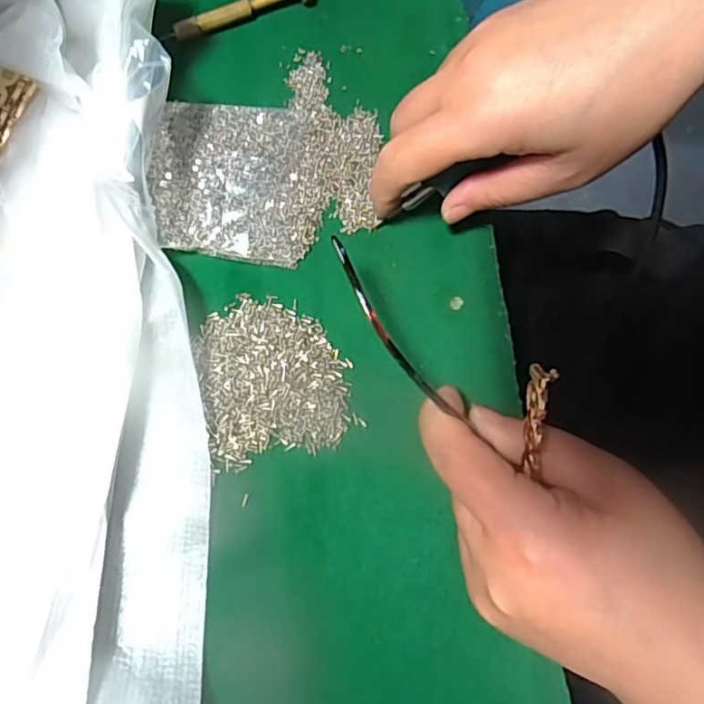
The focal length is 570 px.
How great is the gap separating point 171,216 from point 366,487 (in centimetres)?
15.1

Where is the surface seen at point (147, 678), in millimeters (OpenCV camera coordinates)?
(-79, 122, 226)

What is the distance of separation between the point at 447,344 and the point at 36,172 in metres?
0.20

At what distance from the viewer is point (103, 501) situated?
0.23 metres

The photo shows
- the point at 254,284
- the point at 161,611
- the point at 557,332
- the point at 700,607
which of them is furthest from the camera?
the point at 557,332

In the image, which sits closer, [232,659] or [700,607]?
[700,607]

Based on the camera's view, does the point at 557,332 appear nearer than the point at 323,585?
No

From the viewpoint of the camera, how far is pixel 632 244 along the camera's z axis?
1.160 ft

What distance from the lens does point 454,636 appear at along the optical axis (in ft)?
0.84

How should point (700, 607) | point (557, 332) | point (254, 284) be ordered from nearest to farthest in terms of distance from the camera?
1. point (700, 607)
2. point (254, 284)
3. point (557, 332)

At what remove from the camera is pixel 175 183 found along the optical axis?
0.26 m

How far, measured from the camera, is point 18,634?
19.8 cm

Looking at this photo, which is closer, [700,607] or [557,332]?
[700,607]

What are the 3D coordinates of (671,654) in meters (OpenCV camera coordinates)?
(0.096, 0.091, 0.203)

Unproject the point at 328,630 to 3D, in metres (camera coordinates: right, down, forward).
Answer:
(-0.012, 0.112, 0.251)

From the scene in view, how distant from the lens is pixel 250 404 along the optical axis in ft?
0.82

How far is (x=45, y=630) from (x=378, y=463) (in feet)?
0.46

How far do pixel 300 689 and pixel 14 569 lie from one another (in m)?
0.12

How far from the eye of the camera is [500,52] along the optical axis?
207 mm

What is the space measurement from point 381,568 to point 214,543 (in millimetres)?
71

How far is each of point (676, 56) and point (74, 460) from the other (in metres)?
0.26

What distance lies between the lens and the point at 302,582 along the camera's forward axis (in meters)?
0.25

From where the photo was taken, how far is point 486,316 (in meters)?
0.28
